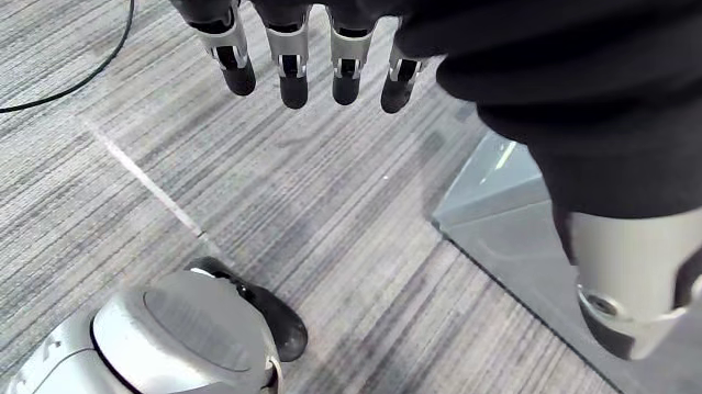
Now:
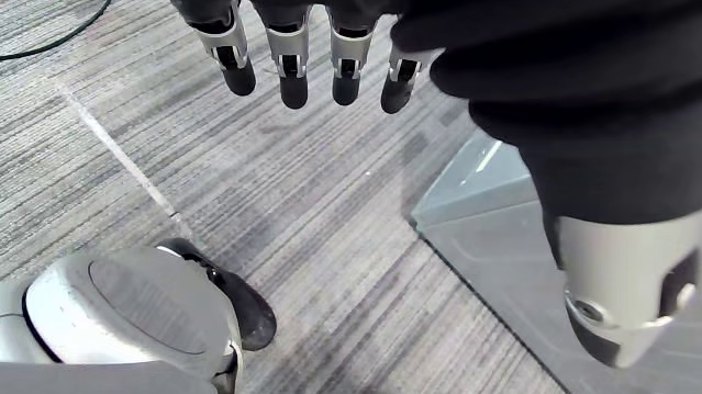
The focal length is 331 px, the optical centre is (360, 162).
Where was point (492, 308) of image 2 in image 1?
[526, 305]
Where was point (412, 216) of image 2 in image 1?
[434, 217]
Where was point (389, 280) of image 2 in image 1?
[416, 283]
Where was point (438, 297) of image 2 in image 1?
[469, 297]
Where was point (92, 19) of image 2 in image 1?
[111, 55]
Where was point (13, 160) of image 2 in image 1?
[51, 196]
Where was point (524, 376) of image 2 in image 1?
[566, 373]
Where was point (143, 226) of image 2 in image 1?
[174, 248]
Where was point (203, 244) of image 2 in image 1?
[231, 261]
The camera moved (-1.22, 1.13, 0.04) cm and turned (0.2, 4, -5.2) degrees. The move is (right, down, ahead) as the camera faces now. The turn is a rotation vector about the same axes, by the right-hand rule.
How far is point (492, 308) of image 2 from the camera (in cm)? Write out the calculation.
Same point in image 1: (526, 305)
Lens distortion: small
With the camera's turn undone = (526, 305) rotated by (-0.2, -4, 5.2) degrees = (485, 315)
Parallax in x = 485 - 492 = -7 px, too small to triangulate
Estimated depth ~ 56.8 cm
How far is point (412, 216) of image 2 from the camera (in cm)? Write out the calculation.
Same point in image 1: (434, 217)
Lens distortion: small
With the camera's turn undone = (434, 217) rotated by (-0.2, -4, 5.2) degrees = (405, 223)
Parallax in x = 405 - 412 = -7 px, too small to triangulate
Estimated depth ~ 56.5 cm
